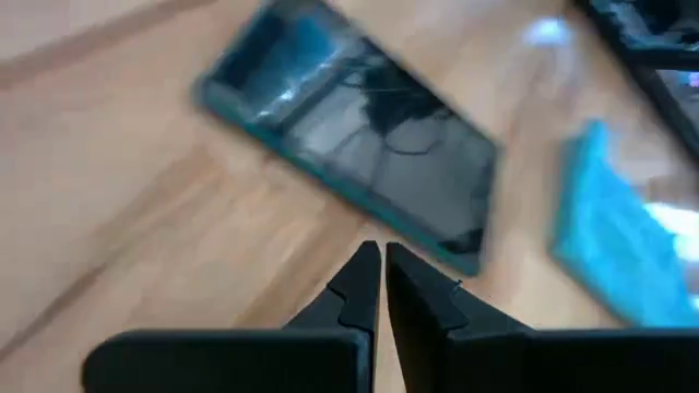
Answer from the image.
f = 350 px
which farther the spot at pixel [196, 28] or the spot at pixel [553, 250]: the spot at pixel [553, 250]
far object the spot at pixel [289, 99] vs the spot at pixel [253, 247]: the spot at pixel [289, 99]
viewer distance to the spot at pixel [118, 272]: 120 mm
